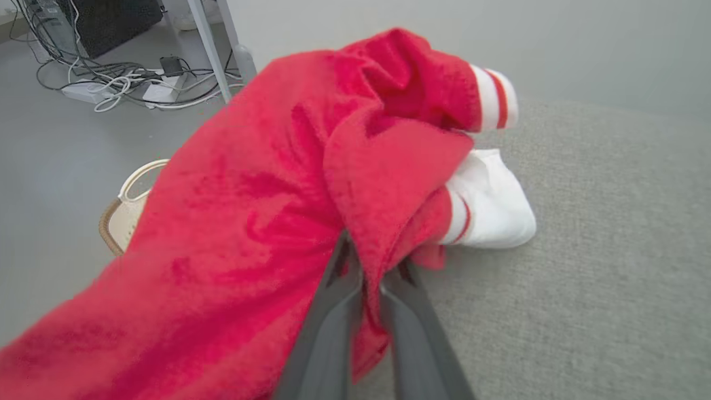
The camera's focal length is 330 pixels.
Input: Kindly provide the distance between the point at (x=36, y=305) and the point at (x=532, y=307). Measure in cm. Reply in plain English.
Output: Between the point at (x=36, y=305) and the point at (x=532, y=307), the distance is 91.9 cm.
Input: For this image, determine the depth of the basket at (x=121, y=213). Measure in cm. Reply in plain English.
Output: The basket at (x=121, y=213) sits 57.8 cm from the camera.
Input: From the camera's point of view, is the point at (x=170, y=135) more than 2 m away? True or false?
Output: False.
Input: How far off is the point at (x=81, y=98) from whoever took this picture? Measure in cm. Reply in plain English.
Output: The point at (x=81, y=98) has a depth from the camera of 130.7 cm.
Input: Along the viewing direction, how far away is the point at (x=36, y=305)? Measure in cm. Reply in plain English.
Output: From where the picture was taken, the point at (x=36, y=305) is about 67.9 cm away.
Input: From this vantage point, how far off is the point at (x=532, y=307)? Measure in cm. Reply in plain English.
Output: The depth of the point at (x=532, y=307) is 13.8 cm.
